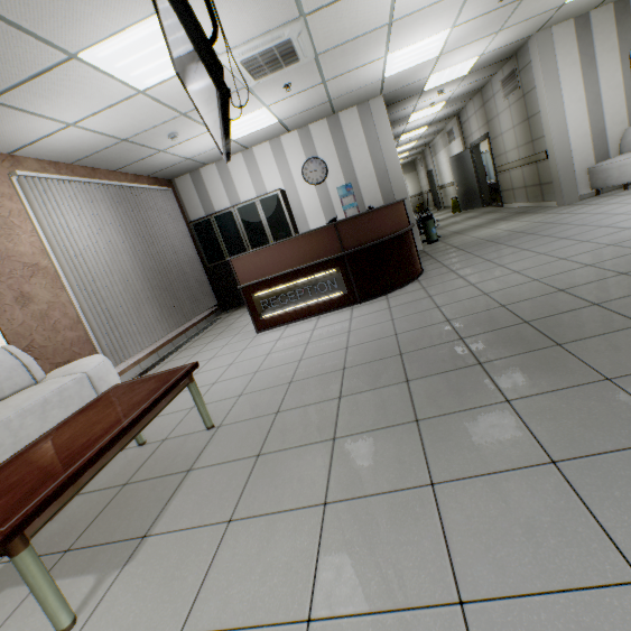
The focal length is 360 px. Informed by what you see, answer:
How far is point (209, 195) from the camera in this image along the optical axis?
27.3 ft

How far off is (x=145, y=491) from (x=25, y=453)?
2.31 feet

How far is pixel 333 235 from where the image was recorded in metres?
4.88

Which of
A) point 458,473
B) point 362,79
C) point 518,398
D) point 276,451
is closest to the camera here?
point 458,473

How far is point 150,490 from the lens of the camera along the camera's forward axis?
7.58ft

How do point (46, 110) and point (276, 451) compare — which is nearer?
point (276, 451)

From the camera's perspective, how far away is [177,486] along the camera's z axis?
2.24 m

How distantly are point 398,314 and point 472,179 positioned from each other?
1050cm

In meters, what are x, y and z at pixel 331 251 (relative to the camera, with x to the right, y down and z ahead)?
(0.22, -0.89, 4.94)

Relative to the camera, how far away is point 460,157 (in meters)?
12.5

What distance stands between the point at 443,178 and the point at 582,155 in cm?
1060

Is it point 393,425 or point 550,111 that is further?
point 550,111

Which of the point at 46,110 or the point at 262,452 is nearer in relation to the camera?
the point at 262,452

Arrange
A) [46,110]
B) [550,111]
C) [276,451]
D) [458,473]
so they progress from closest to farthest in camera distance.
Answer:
[458,473], [276,451], [46,110], [550,111]

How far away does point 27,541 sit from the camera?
1442 millimetres

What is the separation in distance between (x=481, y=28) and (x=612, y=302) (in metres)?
5.32

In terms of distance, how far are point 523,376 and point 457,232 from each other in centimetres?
736

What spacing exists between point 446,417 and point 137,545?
69.0 inches

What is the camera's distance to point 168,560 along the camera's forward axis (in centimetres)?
169

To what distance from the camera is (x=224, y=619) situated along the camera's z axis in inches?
52.2

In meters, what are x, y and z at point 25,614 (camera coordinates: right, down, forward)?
(-1.32, 1.36, 1.68)

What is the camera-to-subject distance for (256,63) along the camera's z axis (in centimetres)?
421

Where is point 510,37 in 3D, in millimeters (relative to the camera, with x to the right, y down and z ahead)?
(3557, -5067, 6387)
